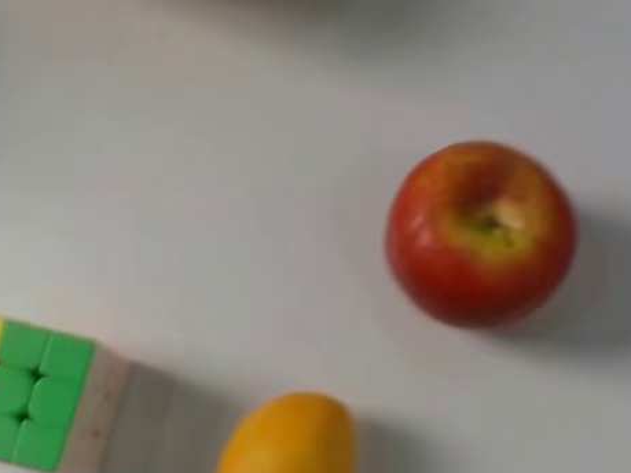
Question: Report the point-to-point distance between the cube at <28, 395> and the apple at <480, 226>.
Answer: Around 202 mm.

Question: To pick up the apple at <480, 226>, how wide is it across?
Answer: Around 82 mm.

